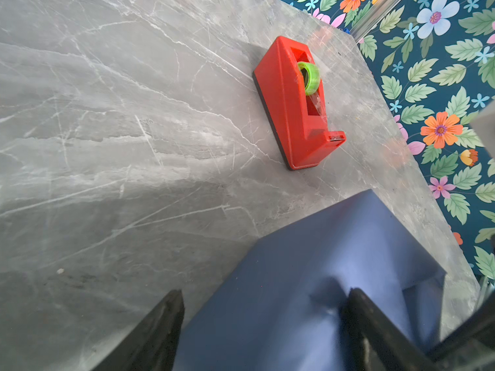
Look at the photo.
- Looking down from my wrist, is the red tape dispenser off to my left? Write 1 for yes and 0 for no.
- 0
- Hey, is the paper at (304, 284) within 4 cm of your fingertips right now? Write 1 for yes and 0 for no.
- 1
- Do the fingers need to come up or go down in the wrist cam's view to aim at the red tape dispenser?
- Up
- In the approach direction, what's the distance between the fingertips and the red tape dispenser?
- ~22.2 cm
